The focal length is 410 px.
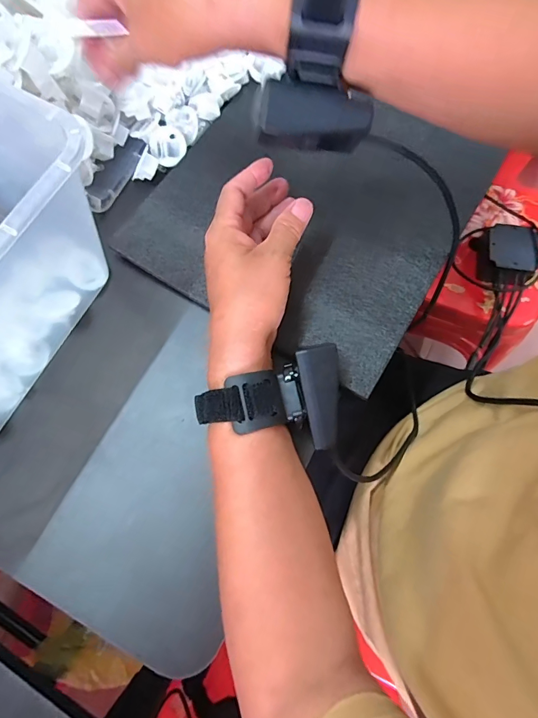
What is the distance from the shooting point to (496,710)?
0.524 feet

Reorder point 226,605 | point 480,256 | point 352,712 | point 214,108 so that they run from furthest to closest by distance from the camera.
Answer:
point 480,256 → point 214,108 → point 226,605 → point 352,712

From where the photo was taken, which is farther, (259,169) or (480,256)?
(480,256)

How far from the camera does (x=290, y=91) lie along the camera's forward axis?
24.2 centimetres

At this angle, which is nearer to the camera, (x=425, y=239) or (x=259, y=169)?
(x=259, y=169)

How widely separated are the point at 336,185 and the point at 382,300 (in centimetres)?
11.5

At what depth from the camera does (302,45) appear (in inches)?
9.14

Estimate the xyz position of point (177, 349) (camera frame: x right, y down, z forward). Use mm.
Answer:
(-75, -8, 332)

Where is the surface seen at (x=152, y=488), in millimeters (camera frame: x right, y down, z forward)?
(-86, 95, 298)

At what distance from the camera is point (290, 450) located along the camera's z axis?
0.268 metres

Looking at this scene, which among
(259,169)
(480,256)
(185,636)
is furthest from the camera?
(480,256)

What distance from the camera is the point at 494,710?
0.160m

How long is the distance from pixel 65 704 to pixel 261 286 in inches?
11.99

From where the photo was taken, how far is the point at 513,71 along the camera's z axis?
0.747 ft

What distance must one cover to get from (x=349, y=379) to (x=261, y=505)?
0.384ft

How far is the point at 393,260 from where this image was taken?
1.106 feet

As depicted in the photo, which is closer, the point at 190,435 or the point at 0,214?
the point at 190,435

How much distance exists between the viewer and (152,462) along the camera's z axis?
0.301 m

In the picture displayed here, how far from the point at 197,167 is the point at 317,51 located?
175 mm

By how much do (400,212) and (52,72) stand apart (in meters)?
0.298

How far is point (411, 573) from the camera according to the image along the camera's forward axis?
0.848ft

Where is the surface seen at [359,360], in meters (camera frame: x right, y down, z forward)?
(0.069, 0.001, 0.310)

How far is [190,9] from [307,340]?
0.217 m
